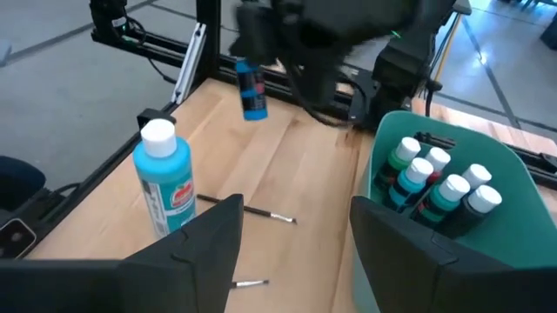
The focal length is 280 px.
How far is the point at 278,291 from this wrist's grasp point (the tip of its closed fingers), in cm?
24.7

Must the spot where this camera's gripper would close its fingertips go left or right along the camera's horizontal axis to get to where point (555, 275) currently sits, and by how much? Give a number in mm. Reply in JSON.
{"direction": "right", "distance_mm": 28}

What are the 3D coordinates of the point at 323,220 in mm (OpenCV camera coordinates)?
(65, 86, 393)

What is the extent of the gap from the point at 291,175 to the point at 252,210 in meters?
0.09

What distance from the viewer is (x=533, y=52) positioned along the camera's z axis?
11.775ft

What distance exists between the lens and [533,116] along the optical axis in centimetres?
245.2

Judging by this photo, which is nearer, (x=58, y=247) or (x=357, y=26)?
(x=357, y=26)

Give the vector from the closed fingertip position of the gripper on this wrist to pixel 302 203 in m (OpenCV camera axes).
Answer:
(0.027, 0.046, 0.298)

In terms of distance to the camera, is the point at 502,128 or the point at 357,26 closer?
the point at 357,26

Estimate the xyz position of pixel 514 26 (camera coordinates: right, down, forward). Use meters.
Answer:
(3.584, -1.986, 4.201)

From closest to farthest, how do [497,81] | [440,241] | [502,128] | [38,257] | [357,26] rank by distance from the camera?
[440,241] → [357,26] → [38,257] → [502,128] → [497,81]

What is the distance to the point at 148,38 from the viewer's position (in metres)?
0.61

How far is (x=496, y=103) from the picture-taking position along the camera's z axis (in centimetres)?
253.3

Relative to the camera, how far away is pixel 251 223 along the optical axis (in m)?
0.37

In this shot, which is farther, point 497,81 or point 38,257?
point 497,81

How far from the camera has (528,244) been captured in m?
0.30

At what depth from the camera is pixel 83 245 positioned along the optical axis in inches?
12.57

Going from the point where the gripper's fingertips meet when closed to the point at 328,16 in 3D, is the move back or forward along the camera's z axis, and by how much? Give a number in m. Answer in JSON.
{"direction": "forward", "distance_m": 0.093}

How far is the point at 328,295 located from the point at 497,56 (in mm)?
4206

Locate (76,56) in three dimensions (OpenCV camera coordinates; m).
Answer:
(-1.411, -0.723, 1.968)

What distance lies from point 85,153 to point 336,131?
4.543 feet

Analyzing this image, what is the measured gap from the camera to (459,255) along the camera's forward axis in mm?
62

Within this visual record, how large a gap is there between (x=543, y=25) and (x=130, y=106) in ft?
19.78

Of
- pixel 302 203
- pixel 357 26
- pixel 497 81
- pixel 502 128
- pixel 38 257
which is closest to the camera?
pixel 357 26

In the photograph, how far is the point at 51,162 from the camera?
1340mm

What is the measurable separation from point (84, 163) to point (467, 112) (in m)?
2.76

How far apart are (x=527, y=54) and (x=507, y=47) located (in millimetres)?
233
